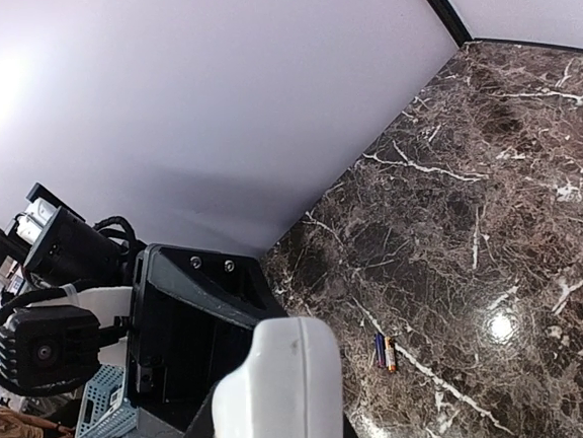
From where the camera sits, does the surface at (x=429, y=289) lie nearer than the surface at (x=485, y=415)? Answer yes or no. no
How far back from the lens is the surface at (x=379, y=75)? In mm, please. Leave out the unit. 659
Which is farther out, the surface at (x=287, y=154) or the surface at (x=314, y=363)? surface at (x=287, y=154)
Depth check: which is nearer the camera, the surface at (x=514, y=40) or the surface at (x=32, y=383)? surface at (x=32, y=383)
